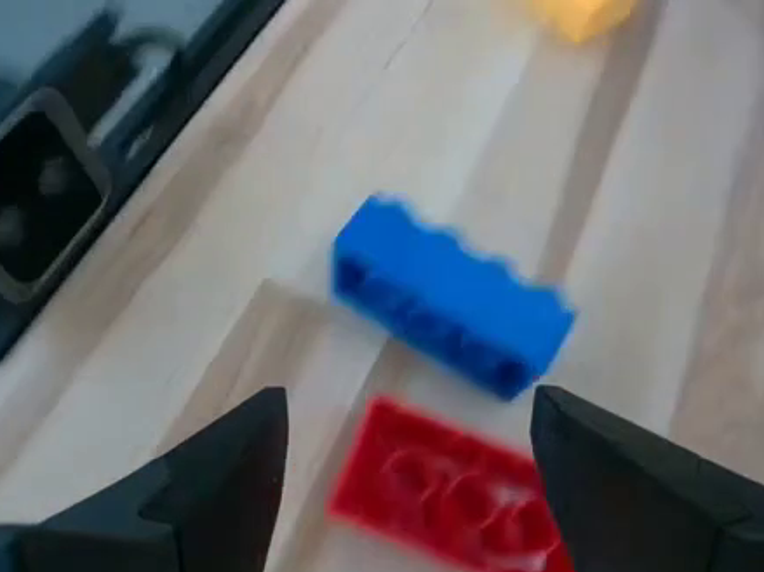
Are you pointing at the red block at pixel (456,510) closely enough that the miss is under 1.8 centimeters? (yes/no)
No
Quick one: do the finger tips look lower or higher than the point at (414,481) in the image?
Higher
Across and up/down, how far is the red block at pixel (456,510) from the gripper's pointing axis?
1.3 centimeters right / 3.6 centimeters down
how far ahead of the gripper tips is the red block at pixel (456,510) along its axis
Approximately 1.4 centimeters
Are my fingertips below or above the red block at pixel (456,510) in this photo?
Above
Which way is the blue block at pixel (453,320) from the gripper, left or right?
Right
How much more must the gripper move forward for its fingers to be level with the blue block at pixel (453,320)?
Approximately 4.0 centimeters
